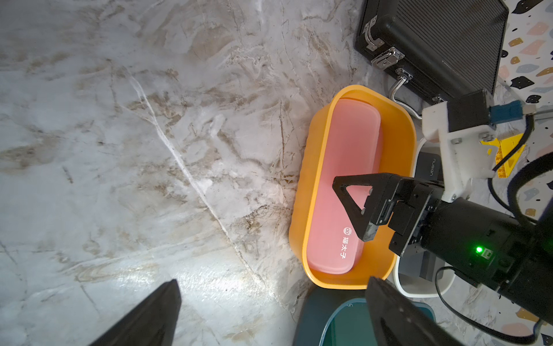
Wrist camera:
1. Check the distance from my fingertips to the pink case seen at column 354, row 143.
around 9 inches
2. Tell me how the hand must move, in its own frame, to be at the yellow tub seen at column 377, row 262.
right: 6 inches, down: 6 inches, forward: 6 inches
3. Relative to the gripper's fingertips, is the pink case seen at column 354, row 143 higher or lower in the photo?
higher
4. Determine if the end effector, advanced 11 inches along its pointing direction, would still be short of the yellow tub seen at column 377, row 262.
no
